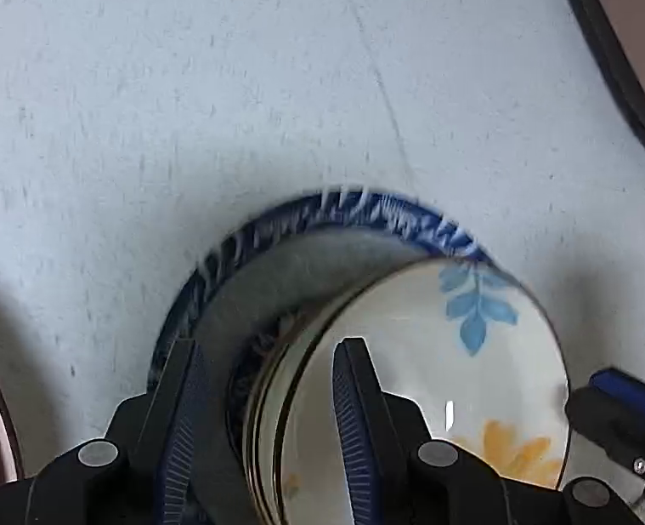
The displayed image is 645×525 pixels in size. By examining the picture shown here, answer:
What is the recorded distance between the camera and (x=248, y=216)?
21.7cm

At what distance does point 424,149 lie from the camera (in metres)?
0.267

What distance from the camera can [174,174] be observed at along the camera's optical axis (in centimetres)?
20.8

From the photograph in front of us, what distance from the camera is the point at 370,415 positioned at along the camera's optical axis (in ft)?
0.304

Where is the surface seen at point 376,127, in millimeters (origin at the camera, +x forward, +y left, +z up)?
(257, -28, 68)

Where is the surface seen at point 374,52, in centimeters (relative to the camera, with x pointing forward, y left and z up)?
(27.2, -3.1, 11.5)

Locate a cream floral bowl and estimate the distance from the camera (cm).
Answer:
(466,330), 17.6 cm

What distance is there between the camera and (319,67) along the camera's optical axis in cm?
25.3

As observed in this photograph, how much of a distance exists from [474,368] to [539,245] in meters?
0.137

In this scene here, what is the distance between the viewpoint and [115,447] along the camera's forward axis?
7.8 centimetres

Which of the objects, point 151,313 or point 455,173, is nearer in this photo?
point 151,313

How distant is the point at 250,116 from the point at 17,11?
12.6cm

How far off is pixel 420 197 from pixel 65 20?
0.193 metres

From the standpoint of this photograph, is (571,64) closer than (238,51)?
No

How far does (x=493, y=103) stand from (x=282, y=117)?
0.145 metres

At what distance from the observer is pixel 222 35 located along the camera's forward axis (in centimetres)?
23.5

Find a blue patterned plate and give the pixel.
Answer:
(347, 215)

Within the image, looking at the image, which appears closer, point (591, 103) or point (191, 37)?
point (191, 37)

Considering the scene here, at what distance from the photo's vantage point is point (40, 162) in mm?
185
